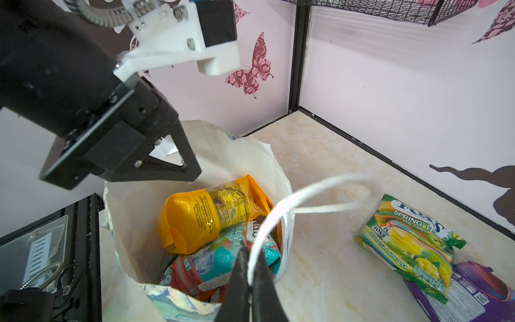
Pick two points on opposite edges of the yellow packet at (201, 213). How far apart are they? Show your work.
Actual size ≈ 14.4 cm
Endpoints: (160, 235), (258, 185)
Size in pixels = √((258 - 160)² + (235 - 185)²) = 110 px
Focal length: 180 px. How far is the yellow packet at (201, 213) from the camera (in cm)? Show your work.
Distance from the camera = focal length · actual size / size in pixels = 180 · 14.4 / 110 = 23.6 cm
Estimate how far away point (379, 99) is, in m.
0.495
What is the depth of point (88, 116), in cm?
10.5
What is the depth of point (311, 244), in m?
0.372
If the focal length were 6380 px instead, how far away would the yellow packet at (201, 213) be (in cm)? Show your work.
Distance from the camera = focal length · actual size / size in pixels = 6380 · 14.4 / 110 = 835.2 cm
